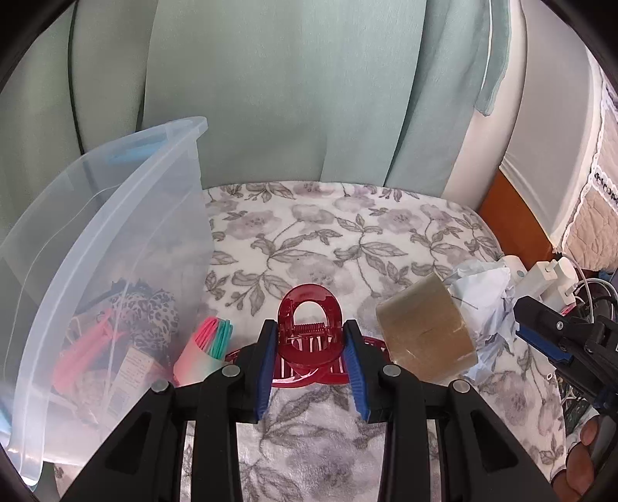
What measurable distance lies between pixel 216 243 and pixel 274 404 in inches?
8.34

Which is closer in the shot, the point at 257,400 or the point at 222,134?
the point at 257,400

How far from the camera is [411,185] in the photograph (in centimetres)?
37.3

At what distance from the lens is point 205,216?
0.25 meters

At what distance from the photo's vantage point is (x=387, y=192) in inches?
14.60

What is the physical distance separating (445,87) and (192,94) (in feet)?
1.11

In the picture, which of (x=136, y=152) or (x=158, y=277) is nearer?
(x=158, y=277)

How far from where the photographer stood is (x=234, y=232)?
0.31 metres

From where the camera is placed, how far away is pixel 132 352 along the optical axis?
11.0 centimetres

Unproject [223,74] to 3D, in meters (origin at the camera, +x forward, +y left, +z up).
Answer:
(0.207, 0.102, 0.234)

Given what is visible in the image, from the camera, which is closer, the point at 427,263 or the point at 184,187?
the point at 184,187

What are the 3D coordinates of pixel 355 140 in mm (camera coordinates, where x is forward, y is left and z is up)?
(301, -69, 178)

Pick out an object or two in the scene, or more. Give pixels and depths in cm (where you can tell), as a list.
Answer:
- brown tape roll (425,332)
- clear plastic container (116,239)
- floral blanket (309,239): 30.2 cm

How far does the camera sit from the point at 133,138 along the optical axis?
0.599ft

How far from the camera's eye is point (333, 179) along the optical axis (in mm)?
367

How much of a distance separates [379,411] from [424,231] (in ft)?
1.03

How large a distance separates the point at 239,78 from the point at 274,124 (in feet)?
0.28

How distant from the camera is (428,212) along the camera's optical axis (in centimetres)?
35.7
